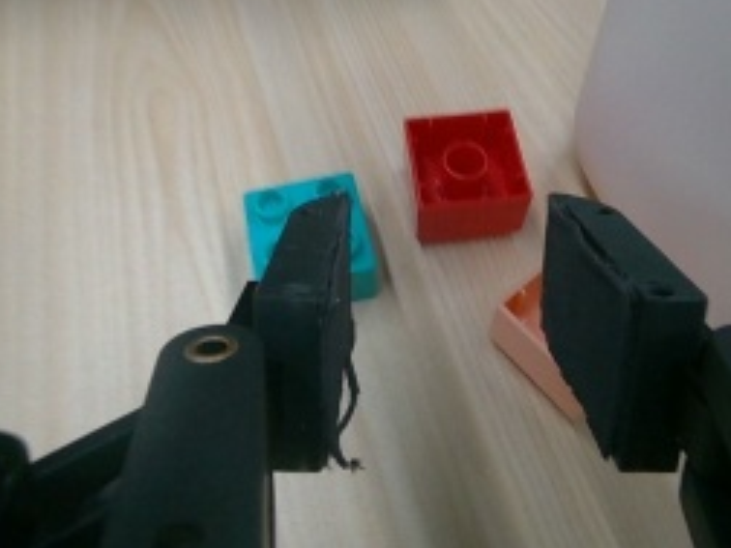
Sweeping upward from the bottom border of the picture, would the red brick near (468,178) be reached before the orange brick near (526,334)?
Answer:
no
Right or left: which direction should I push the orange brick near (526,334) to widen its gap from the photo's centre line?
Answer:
right
